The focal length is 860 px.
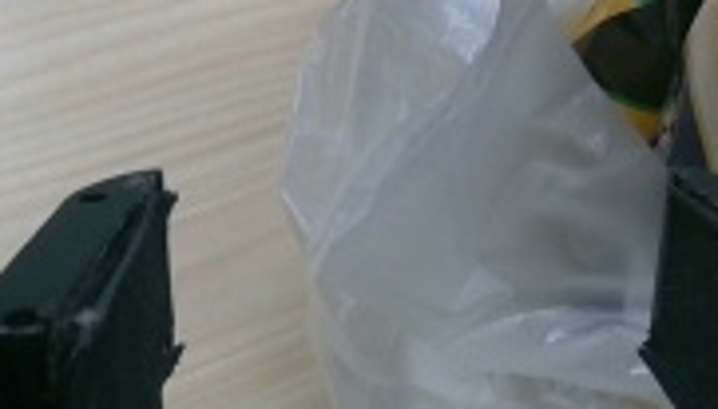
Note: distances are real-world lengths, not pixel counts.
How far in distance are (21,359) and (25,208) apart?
184 millimetres

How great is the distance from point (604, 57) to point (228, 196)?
115mm

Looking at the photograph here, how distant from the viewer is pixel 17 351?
71mm

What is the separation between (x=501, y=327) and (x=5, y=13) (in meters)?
0.242

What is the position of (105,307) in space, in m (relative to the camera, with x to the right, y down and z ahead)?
(-0.024, 0.010, 0.082)

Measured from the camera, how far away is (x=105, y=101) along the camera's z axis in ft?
0.911

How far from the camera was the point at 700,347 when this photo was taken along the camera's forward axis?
8.7cm

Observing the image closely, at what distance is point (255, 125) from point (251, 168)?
0.069 ft

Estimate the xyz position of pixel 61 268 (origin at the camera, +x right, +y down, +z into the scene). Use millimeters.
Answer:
(-28, 6, 82)

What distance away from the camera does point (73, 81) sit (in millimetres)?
280

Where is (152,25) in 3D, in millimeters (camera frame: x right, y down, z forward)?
(-75, -65, 308)

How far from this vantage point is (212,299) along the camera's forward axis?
0.234 meters

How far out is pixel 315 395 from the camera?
22.1 cm

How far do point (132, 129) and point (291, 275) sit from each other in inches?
2.88

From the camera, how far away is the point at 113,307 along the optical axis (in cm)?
8.4

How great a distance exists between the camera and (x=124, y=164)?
0.261 metres

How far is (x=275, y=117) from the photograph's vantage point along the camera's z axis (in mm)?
287
